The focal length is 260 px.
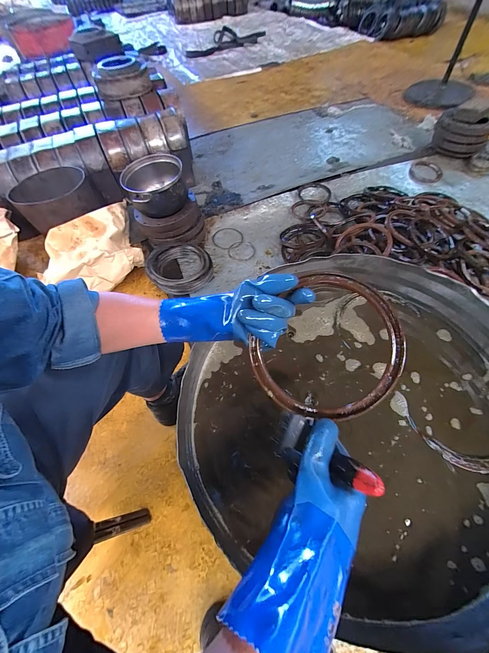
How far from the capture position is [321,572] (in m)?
0.222

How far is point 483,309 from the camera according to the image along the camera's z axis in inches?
18.60

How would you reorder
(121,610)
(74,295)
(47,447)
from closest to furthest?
(74,295) → (47,447) → (121,610)

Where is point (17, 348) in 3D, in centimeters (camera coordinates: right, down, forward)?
(-21.9, 2.2, 25.3)

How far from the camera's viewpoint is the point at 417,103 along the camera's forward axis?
1.947 m

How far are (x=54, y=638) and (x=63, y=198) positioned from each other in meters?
1.139

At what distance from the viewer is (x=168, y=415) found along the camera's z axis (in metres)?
0.701

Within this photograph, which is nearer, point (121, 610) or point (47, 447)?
point (47, 447)

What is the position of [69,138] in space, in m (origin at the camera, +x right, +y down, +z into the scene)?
(-0.787, -0.844, 1.180)

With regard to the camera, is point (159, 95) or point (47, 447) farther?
point (159, 95)

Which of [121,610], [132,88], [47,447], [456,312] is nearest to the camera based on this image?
[47,447]

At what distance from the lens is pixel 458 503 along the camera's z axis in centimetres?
38.6

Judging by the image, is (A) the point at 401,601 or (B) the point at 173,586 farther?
(B) the point at 173,586

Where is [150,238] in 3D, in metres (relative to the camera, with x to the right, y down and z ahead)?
(-0.362, -0.339, 1.014)

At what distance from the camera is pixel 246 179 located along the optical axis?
1348 millimetres

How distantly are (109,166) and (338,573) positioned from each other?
1.466m

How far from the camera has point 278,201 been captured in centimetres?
115.9

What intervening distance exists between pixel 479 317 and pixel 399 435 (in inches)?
10.48

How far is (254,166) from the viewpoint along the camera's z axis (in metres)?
1.371

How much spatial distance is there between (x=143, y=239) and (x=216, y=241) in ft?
1.050

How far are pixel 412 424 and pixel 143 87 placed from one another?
1.821 m

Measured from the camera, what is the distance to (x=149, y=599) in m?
0.567

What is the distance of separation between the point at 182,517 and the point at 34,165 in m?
1.430
